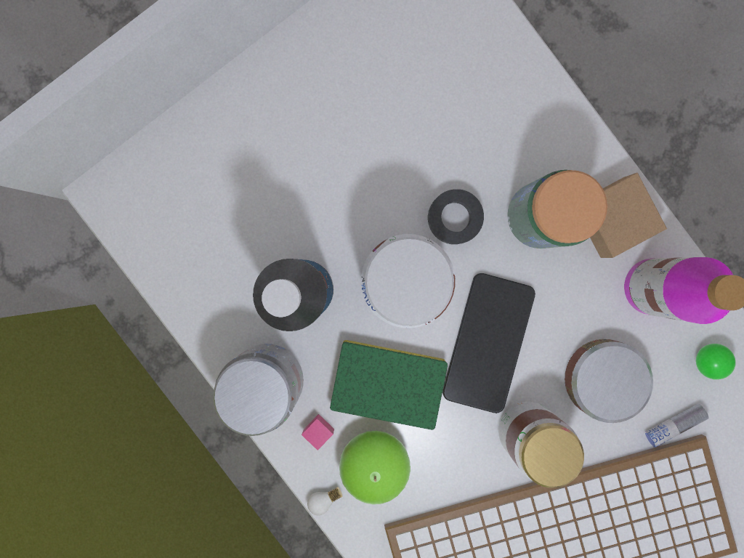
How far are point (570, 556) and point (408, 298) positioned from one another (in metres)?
0.356

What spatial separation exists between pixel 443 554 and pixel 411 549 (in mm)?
35

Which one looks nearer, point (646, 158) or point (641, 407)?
point (641, 407)

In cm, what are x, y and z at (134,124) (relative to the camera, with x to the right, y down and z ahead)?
(-24.7, -16.1, 72.2)

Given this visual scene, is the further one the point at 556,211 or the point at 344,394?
the point at 344,394

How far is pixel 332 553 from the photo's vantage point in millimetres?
1477

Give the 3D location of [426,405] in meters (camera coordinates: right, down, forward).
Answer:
(0.057, 0.133, 0.726)

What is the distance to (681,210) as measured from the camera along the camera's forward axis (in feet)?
4.808

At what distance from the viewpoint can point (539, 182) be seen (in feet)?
2.124

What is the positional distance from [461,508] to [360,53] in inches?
19.67

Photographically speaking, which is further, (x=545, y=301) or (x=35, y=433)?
(x=35, y=433)

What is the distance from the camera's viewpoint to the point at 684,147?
4.799 ft

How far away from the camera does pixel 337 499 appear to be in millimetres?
754

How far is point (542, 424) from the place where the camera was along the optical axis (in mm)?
654

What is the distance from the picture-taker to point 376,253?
2.023 ft

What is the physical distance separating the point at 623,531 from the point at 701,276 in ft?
0.985

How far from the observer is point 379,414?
72.6 cm
